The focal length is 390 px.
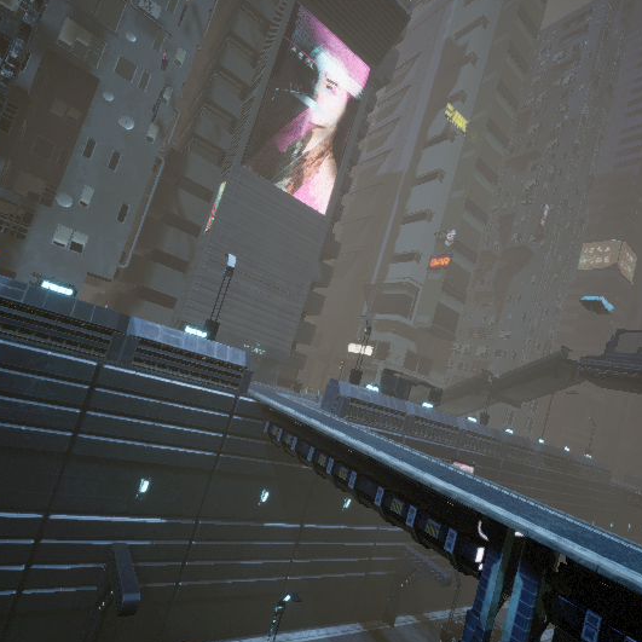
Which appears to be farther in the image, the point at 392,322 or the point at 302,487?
the point at 392,322

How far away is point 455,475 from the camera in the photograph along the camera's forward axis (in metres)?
12.5

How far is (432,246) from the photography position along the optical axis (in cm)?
5404

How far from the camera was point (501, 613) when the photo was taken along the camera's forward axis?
30.2 metres

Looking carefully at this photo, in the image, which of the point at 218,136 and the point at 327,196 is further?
the point at 327,196

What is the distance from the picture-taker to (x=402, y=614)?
84.4 ft

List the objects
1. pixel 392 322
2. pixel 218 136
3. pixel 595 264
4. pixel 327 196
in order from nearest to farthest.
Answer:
1. pixel 218 136
2. pixel 327 196
3. pixel 392 322
4. pixel 595 264

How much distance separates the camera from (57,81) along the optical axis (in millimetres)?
27424

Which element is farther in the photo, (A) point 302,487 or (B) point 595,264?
(B) point 595,264

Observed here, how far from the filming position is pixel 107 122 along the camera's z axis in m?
26.0

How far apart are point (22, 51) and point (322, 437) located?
26.3 meters

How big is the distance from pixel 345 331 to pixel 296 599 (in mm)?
46125

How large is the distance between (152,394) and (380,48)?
1388 inches

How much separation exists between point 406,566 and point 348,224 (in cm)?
5589

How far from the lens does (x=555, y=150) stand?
212 ft

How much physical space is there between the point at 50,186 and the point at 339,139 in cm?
2428

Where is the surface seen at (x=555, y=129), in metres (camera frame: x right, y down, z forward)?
(38.74, -31.38, 66.02)

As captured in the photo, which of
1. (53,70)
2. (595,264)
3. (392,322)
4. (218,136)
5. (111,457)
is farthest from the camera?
(595,264)

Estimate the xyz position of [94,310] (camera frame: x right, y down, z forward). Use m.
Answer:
(-9.22, -0.40, 15.71)

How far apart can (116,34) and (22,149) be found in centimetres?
1002

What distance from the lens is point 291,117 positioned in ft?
172

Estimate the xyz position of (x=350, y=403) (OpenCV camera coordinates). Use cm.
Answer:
(170, 493, 2272)

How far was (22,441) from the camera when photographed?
45.2 feet
